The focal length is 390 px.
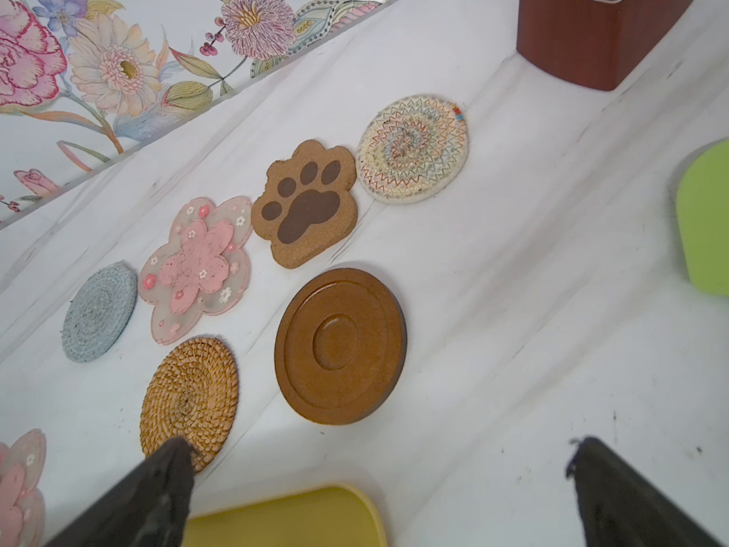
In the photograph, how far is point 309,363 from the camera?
0.306 metres

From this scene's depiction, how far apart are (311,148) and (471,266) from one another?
202mm

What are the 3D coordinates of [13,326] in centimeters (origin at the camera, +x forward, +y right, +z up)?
(52.6, -45.3, -6.1)

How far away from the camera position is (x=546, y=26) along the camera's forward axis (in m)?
0.270

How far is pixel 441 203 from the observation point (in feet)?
1.011

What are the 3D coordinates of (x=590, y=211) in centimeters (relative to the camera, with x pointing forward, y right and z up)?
(25.6, 15.4, 4.0)

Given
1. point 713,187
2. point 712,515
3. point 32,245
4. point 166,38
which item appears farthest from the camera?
point 32,245

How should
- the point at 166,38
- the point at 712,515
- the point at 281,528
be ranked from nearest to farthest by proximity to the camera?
the point at 712,515 → the point at 281,528 → the point at 166,38

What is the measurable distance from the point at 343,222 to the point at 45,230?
50.4cm

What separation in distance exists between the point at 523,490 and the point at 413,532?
0.233 ft

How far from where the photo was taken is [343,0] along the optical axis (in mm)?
456

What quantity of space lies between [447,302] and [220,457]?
0.212 m

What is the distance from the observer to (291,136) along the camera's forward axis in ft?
1.357

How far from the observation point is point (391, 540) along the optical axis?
0.825 ft

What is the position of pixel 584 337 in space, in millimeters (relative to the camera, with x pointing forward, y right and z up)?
(237, 135, -36)

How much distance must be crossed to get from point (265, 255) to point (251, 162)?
0.385ft

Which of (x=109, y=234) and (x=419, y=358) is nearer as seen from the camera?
(x=419, y=358)

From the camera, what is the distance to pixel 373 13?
0.424m

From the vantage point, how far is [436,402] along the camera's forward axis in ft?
0.867

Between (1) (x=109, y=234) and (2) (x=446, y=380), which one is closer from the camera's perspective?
(2) (x=446, y=380)

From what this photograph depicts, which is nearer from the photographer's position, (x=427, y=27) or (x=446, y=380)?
(x=446, y=380)

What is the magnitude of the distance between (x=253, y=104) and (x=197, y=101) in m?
0.137

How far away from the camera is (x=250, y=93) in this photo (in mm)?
471
